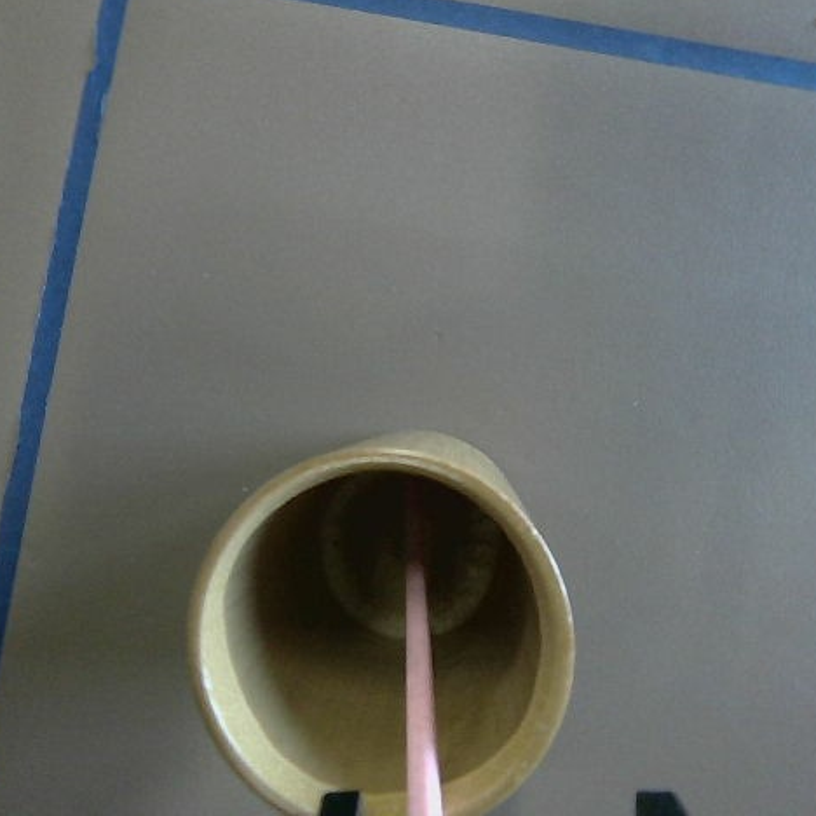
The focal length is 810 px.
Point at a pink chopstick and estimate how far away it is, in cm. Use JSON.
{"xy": [417, 720], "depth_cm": 18.2}
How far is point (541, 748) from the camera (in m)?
0.17
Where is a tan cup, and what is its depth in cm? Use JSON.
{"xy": [321, 616], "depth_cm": 27.2}
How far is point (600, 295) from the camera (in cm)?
29.9
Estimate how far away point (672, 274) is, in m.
0.30
